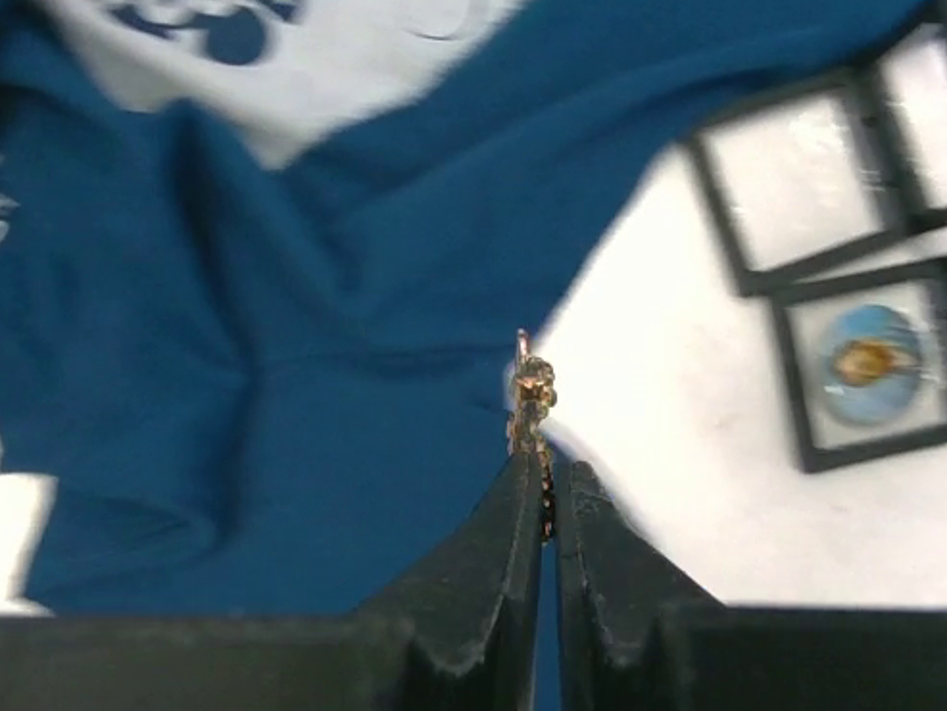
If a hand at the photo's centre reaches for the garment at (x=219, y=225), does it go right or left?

Left.

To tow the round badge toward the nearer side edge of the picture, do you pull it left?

No.

